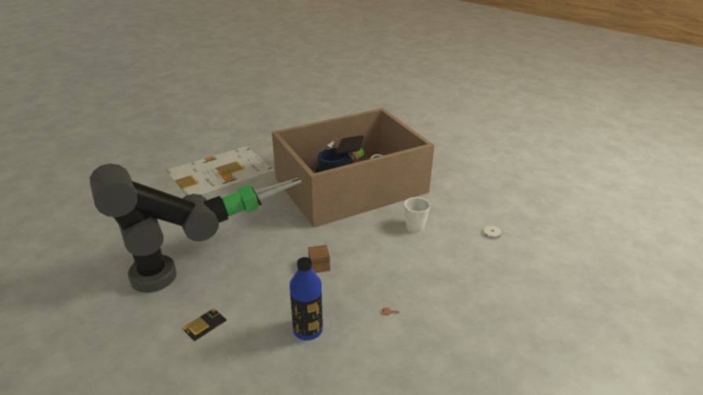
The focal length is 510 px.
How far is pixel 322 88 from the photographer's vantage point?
2.324 metres

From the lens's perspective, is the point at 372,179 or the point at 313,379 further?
the point at 372,179

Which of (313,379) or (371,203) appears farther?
(371,203)

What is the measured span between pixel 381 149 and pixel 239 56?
1.262 m

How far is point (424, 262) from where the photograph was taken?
4.406 feet

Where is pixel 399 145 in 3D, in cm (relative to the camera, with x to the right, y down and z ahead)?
(15.8, -17.1, 168.0)

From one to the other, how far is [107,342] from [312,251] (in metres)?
0.503

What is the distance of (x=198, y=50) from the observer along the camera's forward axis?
2.753 m

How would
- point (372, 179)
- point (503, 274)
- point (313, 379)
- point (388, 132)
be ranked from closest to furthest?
point (313, 379), point (503, 274), point (372, 179), point (388, 132)

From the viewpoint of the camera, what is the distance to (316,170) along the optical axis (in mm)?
1625

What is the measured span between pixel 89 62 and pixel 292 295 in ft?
6.966

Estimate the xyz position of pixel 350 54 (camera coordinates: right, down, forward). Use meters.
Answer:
(-0.006, -0.760, 2.725)

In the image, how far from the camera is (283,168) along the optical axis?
1.575 meters

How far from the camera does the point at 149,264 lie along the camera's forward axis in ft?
4.006

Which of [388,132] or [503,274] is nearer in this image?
[503,274]

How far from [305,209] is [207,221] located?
1.065ft

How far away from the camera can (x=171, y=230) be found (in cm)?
144.5

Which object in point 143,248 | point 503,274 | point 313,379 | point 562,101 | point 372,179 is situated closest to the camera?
point 313,379

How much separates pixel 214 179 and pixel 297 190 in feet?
1.107

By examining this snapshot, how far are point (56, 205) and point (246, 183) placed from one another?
1.847 ft

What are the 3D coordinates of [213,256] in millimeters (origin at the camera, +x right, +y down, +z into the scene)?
(-366, 156, 1355)

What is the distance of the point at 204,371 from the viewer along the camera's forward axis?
3.467 ft

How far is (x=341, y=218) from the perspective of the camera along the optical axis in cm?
149.7
